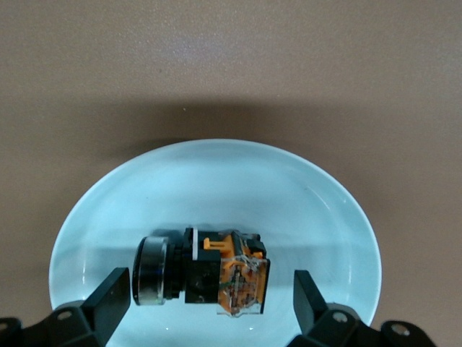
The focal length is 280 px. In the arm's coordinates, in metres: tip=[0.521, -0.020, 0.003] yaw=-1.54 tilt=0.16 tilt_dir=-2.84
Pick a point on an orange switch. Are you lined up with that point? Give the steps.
Orange switch: pixel (202, 272)
Where the gripper would land: (214, 276)
Error right in the image ≈ -0.004 m
Error up in the image ≈ 0.017 m
Image right, in the arm's axes = (cos(yaw), sin(yaw)) = (cos(-1.54), sin(-1.54)) = (0.031, -1.000)
Image up, in the arm's axes = (-sin(yaw), cos(yaw)) = (1.000, 0.031)
Move = error right × image right + error up × image up = -0.004 × (0.031, -1.000) + 0.017 × (1.000, 0.031) = (0.017, 0.005) m
Goal = tip + move = (0.521, -0.020) + (0.017, 0.005) = (0.538, -0.015) m
Distance to move = √(0.017² + 0.005²) = 0.018 m
Lined up (within 0.02 m)? 0.018 < 0.02, so yes
